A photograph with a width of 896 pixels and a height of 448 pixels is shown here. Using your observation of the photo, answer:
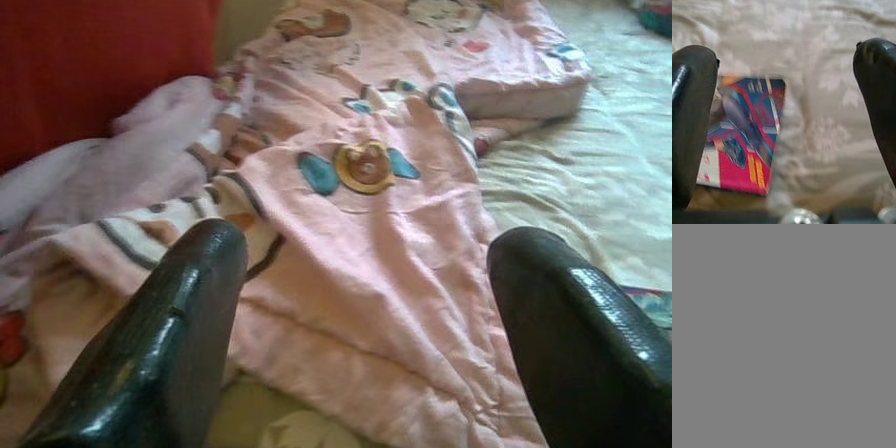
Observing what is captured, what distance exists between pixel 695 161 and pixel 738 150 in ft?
0.737

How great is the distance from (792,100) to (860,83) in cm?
26.1

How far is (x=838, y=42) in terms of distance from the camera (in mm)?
433

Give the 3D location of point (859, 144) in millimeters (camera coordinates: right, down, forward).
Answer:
(92, 39, 319)

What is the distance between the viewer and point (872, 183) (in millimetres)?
295

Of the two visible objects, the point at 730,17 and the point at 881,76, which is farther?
the point at 730,17

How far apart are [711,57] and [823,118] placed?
26.2 cm

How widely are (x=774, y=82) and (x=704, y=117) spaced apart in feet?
0.858

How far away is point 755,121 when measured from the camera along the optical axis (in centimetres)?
31.9

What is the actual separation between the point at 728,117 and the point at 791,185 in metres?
0.111

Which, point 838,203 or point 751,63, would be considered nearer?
point 838,203

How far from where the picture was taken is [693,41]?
0.423 meters

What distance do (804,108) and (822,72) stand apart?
7.5 centimetres

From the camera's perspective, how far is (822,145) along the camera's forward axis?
0.317 meters

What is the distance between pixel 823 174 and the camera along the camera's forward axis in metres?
0.300

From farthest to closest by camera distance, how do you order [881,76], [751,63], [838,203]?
[751,63] > [838,203] > [881,76]

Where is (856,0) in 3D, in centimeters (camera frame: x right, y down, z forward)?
(14.8, -22.7, 51.3)

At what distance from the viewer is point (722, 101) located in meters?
0.334

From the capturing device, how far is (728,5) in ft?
1.606

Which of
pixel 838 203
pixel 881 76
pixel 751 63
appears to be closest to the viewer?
pixel 881 76

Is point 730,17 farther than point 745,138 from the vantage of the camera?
Yes

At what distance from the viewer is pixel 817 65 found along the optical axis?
39.8 centimetres

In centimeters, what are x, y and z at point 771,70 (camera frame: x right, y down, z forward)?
(-2.0, -6.3, 38.9)
